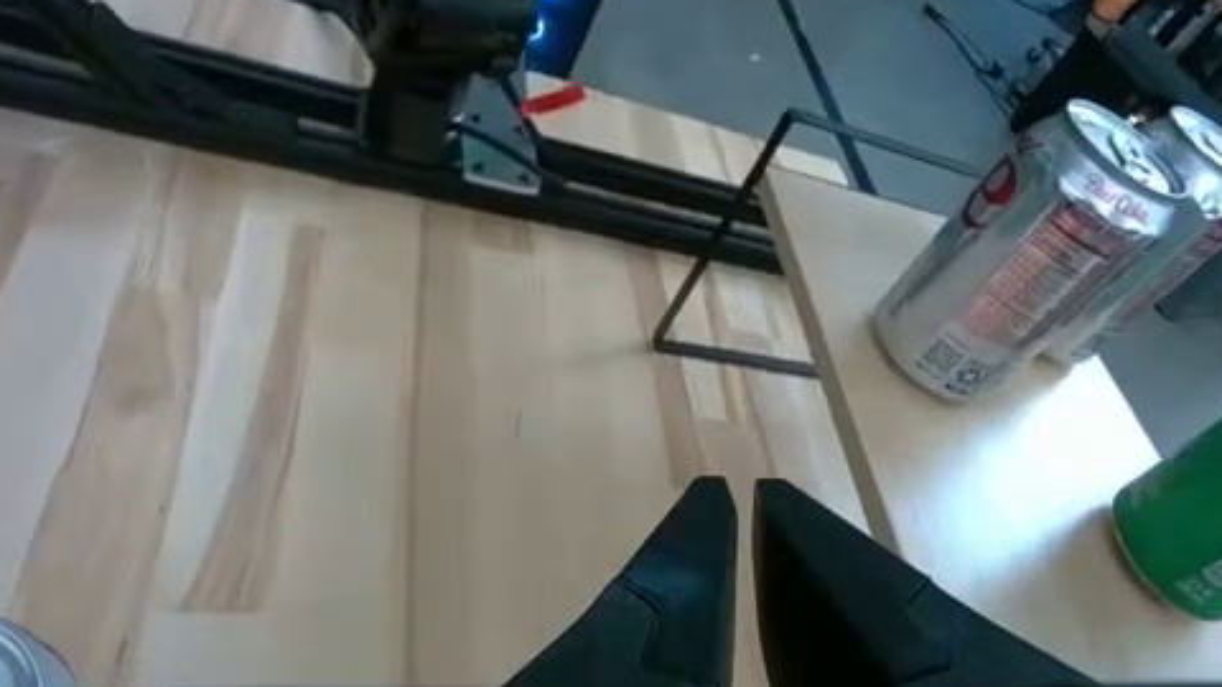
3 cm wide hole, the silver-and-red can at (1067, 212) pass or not no
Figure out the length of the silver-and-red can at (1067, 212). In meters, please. It comes to about 0.131 m.
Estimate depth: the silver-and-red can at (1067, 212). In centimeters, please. It's roughly 30.3 cm from the lens.
